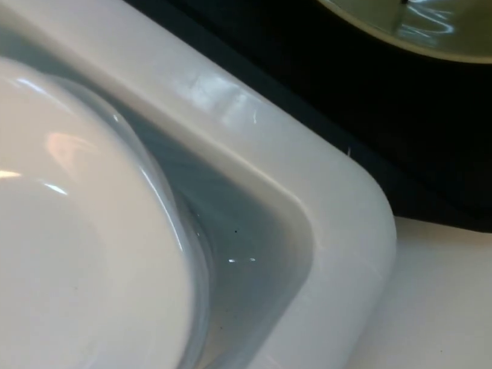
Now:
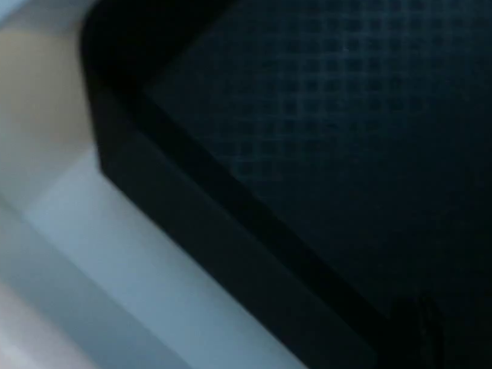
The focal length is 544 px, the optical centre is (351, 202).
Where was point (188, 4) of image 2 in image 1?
out of view
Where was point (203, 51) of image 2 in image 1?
out of view
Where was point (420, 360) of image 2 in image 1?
on the gripper
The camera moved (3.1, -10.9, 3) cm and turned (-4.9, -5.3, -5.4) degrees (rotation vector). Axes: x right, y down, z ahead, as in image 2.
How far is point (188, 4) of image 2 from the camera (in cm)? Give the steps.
Same point in image 1: out of view, so can't triangulate
Estimated depth ≈ 27.1 cm
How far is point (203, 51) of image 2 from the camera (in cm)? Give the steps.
Same point in image 1: out of view, so can't triangulate
Estimated depth ≈ 26.9 cm
